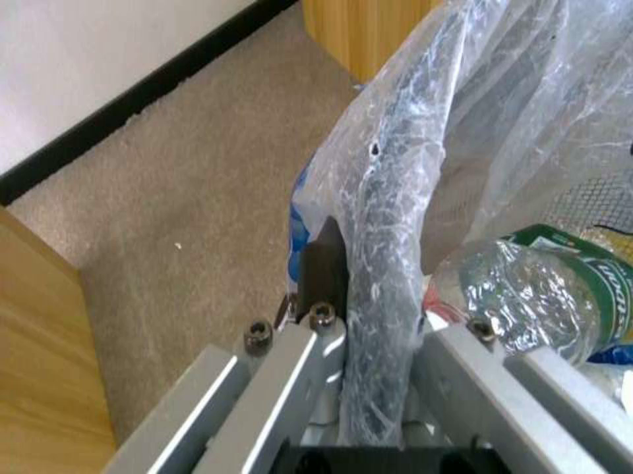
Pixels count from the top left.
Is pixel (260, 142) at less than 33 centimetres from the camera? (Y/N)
N

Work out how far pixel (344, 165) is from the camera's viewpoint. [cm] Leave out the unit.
11.2

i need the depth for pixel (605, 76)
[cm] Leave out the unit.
15.4

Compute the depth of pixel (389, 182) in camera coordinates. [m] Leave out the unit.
0.097

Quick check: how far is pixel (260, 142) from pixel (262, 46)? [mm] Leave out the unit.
263

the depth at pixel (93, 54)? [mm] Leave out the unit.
664

